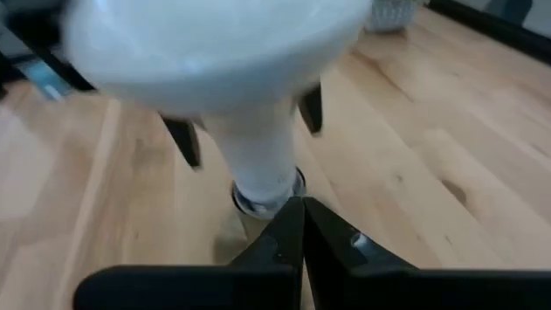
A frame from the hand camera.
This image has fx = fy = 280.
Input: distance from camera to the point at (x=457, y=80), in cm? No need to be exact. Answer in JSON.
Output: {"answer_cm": 34}
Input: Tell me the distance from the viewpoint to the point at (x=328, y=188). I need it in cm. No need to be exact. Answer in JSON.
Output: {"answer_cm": 24}
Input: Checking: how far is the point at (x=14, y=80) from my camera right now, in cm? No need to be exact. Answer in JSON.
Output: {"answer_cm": 46}
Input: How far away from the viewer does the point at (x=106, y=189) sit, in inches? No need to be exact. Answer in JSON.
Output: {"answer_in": 11}
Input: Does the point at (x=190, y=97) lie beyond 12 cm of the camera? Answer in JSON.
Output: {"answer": false}
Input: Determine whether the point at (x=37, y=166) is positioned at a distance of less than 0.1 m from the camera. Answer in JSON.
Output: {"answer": false}
